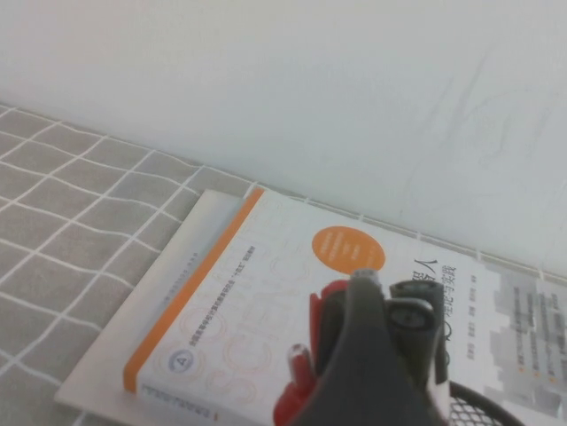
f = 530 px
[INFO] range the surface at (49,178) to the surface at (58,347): 7.0 inches
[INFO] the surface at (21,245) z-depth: 14.1 inches
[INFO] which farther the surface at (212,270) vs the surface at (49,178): The surface at (49,178)
